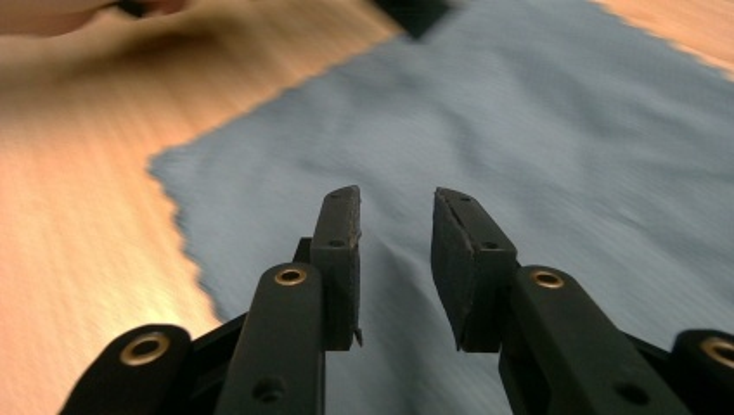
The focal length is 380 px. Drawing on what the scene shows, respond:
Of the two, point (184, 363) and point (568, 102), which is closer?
point (184, 363)

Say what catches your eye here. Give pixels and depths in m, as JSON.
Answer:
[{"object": "cloth", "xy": [483, 111], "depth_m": 0.169}]

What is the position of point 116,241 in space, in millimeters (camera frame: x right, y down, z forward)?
(-91, 12, 136)

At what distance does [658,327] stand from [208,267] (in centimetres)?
14.7

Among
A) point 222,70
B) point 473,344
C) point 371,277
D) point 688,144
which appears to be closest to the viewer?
point 473,344

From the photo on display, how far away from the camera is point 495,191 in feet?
0.478

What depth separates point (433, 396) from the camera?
107mm

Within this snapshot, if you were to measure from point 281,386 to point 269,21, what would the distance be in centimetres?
21.1

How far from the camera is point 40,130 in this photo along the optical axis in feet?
0.548

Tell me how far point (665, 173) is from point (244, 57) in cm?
19.7

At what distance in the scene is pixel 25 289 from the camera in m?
0.127

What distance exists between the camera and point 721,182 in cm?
14.6

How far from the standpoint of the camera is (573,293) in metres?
0.064

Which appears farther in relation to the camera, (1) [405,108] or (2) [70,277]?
(1) [405,108]

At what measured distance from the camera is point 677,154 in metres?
0.154

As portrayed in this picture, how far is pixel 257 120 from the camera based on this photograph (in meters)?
0.168

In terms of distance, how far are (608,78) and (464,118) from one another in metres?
0.077

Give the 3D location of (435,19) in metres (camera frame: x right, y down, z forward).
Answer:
(0.029, -0.079, 0.158)
